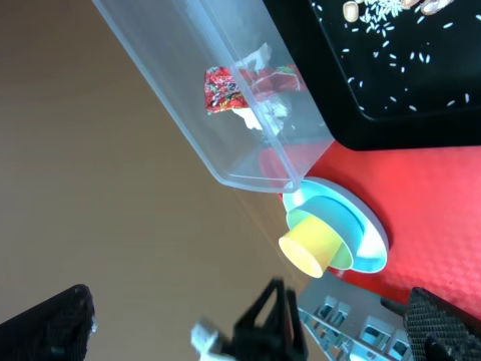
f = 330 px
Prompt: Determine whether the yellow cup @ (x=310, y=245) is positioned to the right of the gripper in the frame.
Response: yes

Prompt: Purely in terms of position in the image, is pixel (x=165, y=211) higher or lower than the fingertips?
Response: higher

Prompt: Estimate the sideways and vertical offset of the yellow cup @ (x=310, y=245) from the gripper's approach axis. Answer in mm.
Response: 79 millimeters right and 187 millimeters down

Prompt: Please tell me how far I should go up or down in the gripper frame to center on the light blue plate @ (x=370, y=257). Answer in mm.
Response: 227 millimeters down

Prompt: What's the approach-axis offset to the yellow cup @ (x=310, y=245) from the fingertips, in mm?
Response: 284 millimeters

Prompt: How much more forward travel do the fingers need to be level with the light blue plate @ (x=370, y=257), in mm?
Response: 311 millimeters

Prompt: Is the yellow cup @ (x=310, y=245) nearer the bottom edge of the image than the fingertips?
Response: no

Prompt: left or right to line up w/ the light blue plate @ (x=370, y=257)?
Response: right

